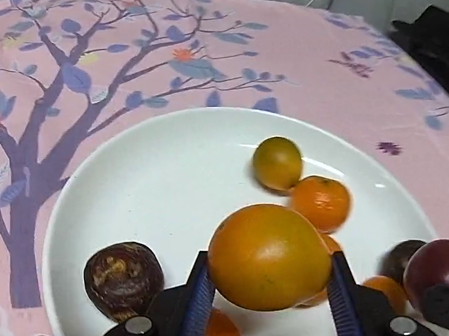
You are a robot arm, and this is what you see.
grip width for the yellow-orange tomato @ (269,261) ... 4 cm
the white plate z distance from camera ... 23 cm
dist the yellow-orange tomato @ (269,261) to the white plate @ (161,184) ... 16 cm
